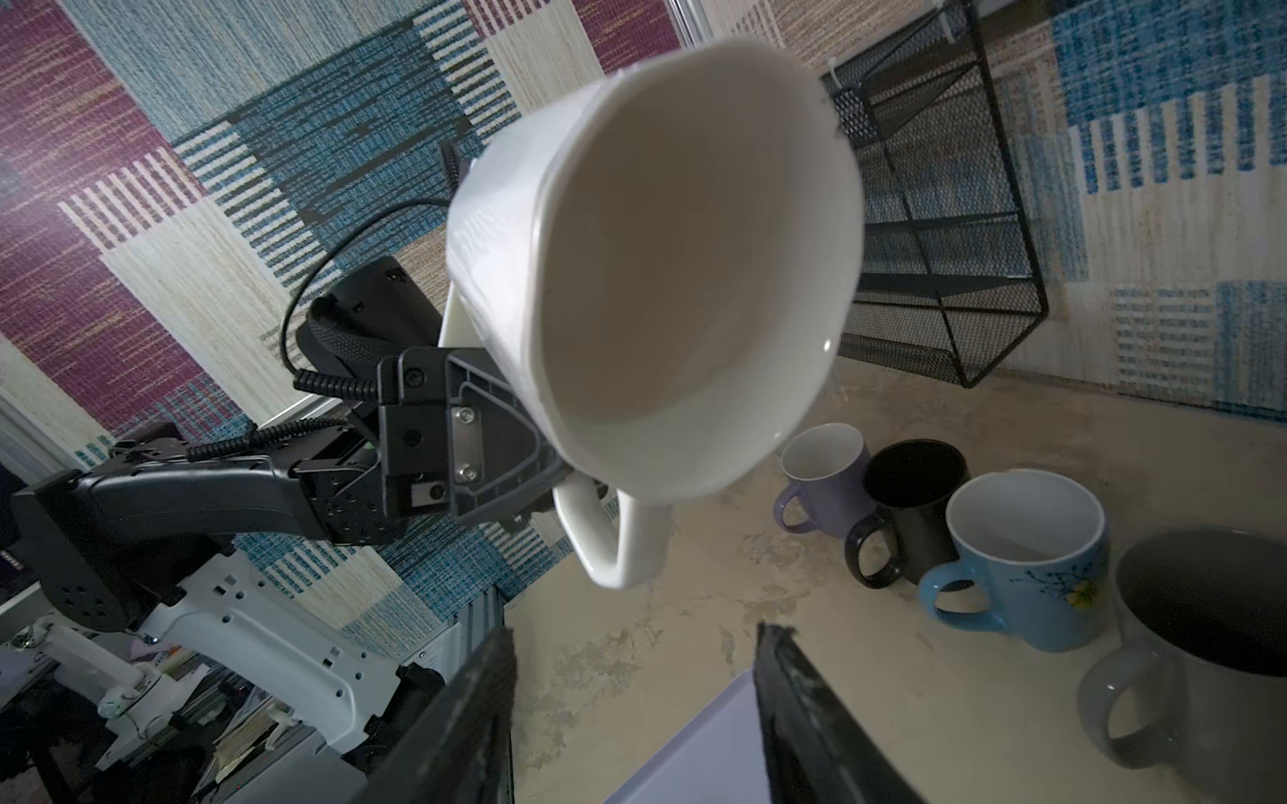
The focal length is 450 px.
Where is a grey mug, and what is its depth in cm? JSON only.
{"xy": [1168, 576], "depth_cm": 25.1}
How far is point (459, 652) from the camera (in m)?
0.69
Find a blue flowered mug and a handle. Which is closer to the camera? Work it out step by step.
Blue flowered mug: at (1025, 517), depth: about 33.8 cm
Handle: at (623, 559), depth: about 11.1 cm
Depths: 11.1 < 33.8
Closer to the camera: handle
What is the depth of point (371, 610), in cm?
73.7
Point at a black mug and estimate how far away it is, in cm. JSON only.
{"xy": [918, 470], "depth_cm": 42.4}
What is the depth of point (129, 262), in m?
0.55
